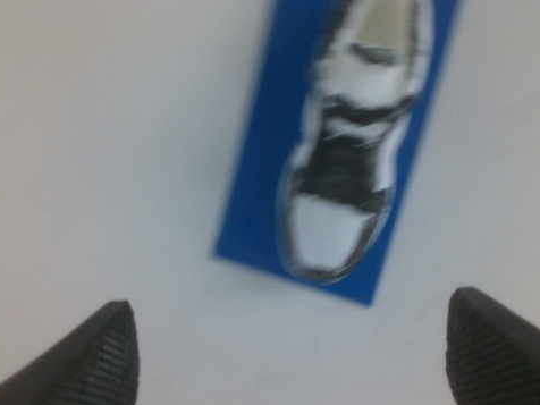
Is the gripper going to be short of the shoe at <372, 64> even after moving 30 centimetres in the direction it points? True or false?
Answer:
False
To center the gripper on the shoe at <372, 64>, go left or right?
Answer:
Right
